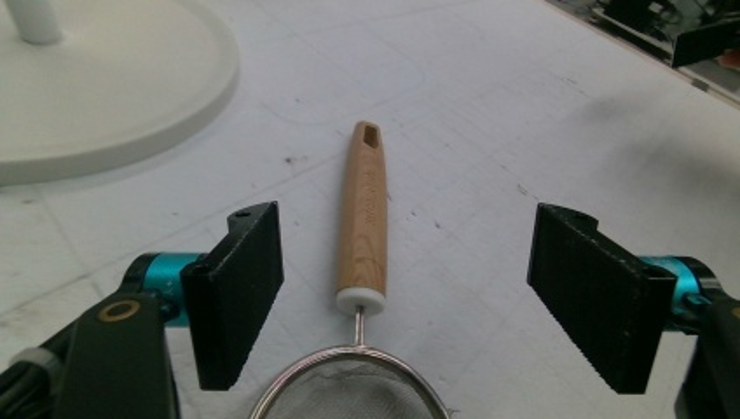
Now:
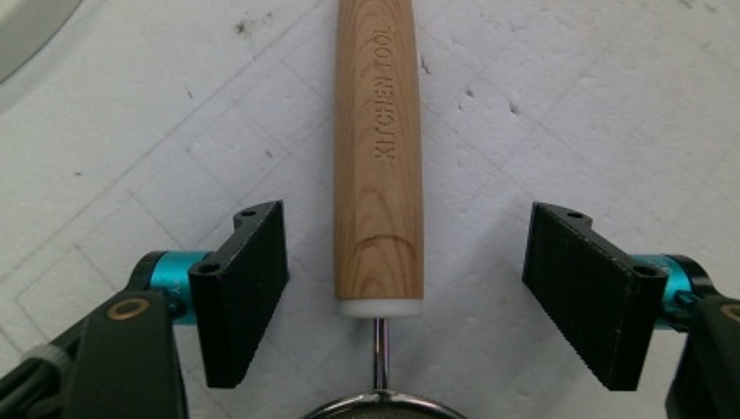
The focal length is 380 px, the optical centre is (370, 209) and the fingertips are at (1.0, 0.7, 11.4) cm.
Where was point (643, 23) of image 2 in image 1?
[504, 198]
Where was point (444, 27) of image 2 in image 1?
[401, 180]
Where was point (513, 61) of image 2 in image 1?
[437, 203]
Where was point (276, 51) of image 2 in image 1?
[307, 175]
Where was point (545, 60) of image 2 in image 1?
[454, 205]
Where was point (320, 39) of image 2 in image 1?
[333, 173]
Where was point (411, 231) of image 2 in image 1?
[382, 260]
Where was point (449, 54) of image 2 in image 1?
[403, 193]
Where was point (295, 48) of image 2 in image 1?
[318, 175]
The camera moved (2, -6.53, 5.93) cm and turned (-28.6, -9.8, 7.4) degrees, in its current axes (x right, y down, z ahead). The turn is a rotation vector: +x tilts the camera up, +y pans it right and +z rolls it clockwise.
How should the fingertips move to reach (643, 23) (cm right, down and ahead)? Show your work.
Same point in image 1: (504, 198)
Lens distortion: small
Corrected for the turn = (504, 198) rotated by (28.6, 9.8, -7.4) degrees = (599, -53)
Disparity in y = -53 - 23 = -76 px
Pixels from centre = -53 - 209 = -262 px
Depth = (focal length * move down - pixels from centre * move ahead) / disparity = (380 * (-6.53) - (-262) * 5.93) / (-76) = (-2481.4 - (-1553.66)) / (-76) = -927.74 / (-76) = 12.2 cm
Right of the camera = (x - centre x) * depth / focal length = (643 - 370) * 12.2 / 380 = 8.8 cm
Down from the camera = (y - centre y) * depth / focal length = (23 - 209) * 12.2 / 380 = -6.0 cm
From the fingertips = (right, down, depth) - fingertips = (8.8, -6.0, 12.2) - (1.0, 0.7, 11.4) = (7.8, -6.7, 0.8) cm
Between the fingers? no
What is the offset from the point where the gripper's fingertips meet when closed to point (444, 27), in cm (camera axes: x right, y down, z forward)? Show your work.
Same point in image 1: (401, 180)
Lens distortion: small
Corrected for the turn = (401, 180) rotated by (28.6, 9.8, -7.4) degrees = (463, -52)
Disparity in y = -52 - 27 = -79 px
Pixels from centre = -52 - 209 = -261 px
Depth = (focal length * move down - pixels from centre * move ahead) / disparity = (380 * (-6.53) - (-261) * 5.93) / (-79) = (-2481.4 - (-1547.73)) / (-79) = -933.67 / (-79) = 11.8 cm
Right of the camera = (x - centre x) * depth / focal length = (444 - 370) * 11.8 / 380 = 2.3 cm
Down from the camera = (y - centre y) * depth / focal length = (27 - 209) * 11.8 / 380 = -5.7 cm
From the fingertips = (right, down, depth) - fingertips = (2.3, -5.7, 11.8) - (1.0, 0.7, 11.4) = (1.3, -6.4, 0.4) cm
Between the fingers? no
